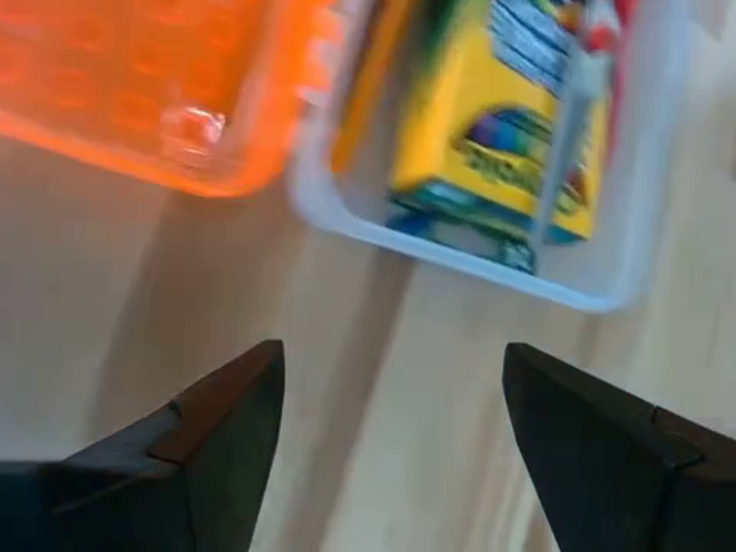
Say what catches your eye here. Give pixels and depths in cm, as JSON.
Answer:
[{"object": "crayon pack", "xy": [502, 146], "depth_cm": 17.3}]

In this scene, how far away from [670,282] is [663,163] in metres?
0.06

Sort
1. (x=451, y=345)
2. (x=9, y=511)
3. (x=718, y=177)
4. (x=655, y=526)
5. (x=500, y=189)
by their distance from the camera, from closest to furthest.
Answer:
(x=9, y=511) → (x=655, y=526) → (x=500, y=189) → (x=451, y=345) → (x=718, y=177)

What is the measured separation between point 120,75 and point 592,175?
170 mm

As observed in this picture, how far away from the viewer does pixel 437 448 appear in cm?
19.0

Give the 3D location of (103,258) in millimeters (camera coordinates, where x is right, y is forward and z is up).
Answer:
(-78, 145, 5)

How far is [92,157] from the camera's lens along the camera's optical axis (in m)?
0.14

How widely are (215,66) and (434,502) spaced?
0.17 m

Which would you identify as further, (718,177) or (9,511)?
(718,177)

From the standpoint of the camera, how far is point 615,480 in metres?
0.07

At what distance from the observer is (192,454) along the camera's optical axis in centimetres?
6.0

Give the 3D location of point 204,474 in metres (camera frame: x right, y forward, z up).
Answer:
(-0.021, 0.063, -0.025)

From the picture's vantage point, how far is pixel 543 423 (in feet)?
0.29

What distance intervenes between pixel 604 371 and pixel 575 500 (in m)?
0.17

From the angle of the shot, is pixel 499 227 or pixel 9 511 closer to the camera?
pixel 9 511

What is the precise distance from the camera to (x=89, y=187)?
144mm

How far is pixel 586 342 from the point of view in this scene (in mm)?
223

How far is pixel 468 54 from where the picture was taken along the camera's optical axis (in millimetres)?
168
